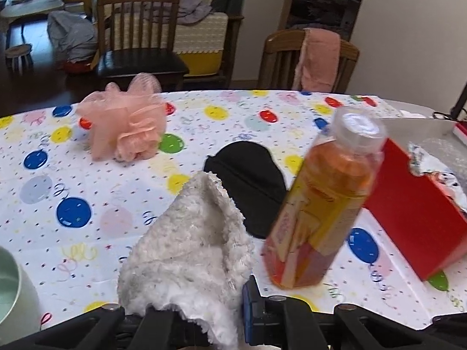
Does the orange drink bottle located at <326, 200> fail to be farther from the lens than the worktop located at <17, 187>?
A) no B) yes
B)

Cutting a strip off one side of this photo to lose the worktop located at <17, 187> but keep the orange drink bottle located at <326, 200>, which side should I cut, right or left?
A) right B) left
B)

For a person standing opposite the camera and facing it, which side of the orange drink bottle located at <326, 200> is the worktop located at <17, 187> on from their point of view, left or right?
A) right B) left
A)

